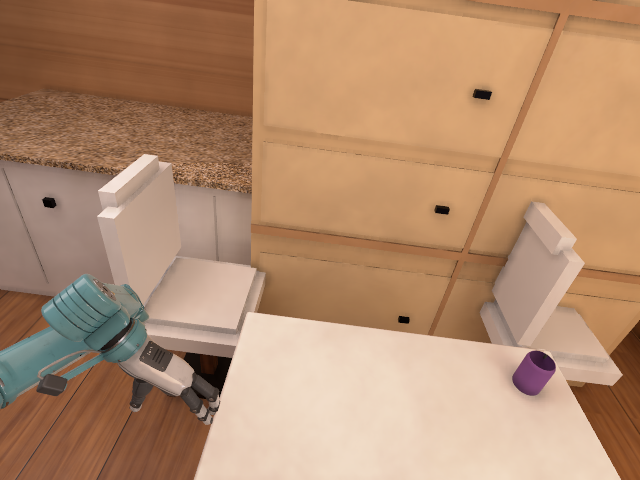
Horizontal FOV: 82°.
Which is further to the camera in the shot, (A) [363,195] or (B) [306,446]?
(A) [363,195]

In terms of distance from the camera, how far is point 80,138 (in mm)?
1784

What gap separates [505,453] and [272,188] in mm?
1097

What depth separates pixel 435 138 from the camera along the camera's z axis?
1.29m

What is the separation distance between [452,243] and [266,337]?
882 mm

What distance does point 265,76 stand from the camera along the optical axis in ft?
3.98

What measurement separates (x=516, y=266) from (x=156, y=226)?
4.604ft

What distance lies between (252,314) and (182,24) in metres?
1.84

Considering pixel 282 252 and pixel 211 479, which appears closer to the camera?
pixel 211 479

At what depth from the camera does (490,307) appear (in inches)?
65.40

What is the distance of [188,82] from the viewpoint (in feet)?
7.45

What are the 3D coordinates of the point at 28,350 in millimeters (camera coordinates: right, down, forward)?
(-474, 180, 600)

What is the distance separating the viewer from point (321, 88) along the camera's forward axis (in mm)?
1222

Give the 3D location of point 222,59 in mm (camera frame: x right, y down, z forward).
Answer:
(-577, -1068, 2186)

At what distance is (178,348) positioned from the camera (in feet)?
4.46

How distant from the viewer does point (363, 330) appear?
112.6cm

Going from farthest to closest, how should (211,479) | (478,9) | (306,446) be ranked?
(478,9) → (306,446) → (211,479)

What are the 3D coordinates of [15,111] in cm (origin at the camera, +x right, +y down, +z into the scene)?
(-162.7, -68.7, 197.4)

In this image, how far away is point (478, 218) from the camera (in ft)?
4.75

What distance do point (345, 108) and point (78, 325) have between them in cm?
103.9

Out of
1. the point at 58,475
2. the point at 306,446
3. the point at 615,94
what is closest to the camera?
the point at 306,446

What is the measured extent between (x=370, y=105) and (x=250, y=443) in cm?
104.8

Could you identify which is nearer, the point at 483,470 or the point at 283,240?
the point at 483,470
